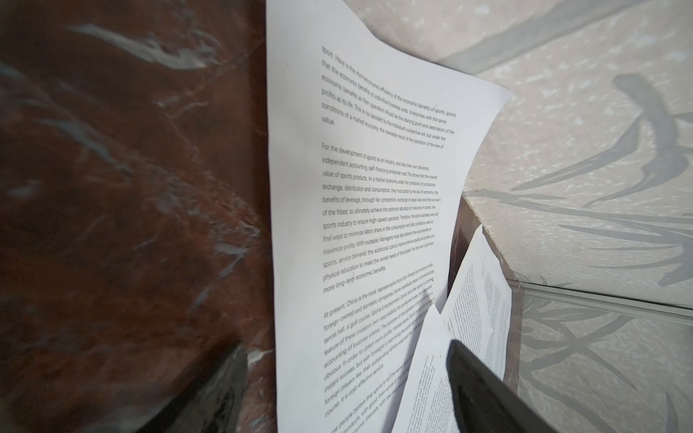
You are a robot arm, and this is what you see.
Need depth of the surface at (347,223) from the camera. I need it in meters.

~0.140 meters

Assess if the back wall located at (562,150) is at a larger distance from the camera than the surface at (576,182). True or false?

false

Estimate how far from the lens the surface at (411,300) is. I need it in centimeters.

~19.7 centimeters

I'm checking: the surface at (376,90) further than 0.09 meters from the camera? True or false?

true

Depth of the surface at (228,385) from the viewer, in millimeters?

~81 millimeters

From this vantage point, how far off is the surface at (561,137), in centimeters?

~22.6 centimeters

